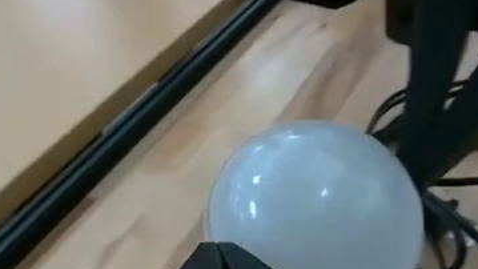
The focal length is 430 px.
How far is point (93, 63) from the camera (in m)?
0.523
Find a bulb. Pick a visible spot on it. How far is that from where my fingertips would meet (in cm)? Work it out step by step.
Where the fingertips would meet: pixel (220, 261), depth ≈ 11.0 cm
Bulb: pixel (314, 197), depth ≈ 11.3 cm
Forward = object depth − fingertip depth = 11.3 − 11.0 = 0.3 cm
Right of the fingertips ≈ 2.5 cm
Down from the fingertips ≈ -1.6 cm
Total distance = √(forward² + right² + down²) = √(0.3² + 2.5² + (-1.6)²) = 3.0 cm
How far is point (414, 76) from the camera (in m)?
0.125
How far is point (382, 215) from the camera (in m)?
0.111
